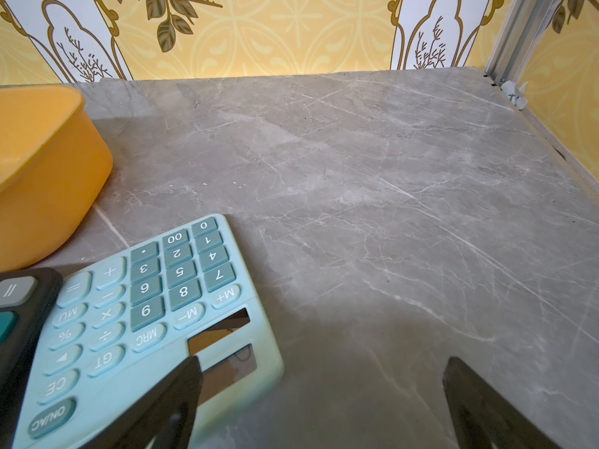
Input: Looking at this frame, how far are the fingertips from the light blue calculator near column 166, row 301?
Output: Around 0.109 m.
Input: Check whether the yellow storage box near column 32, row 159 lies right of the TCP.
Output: No.
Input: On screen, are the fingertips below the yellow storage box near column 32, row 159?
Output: Yes.
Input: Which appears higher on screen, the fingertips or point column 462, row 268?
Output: Point column 462, row 268.
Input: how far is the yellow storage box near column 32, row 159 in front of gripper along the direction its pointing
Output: Around 0.102 m.
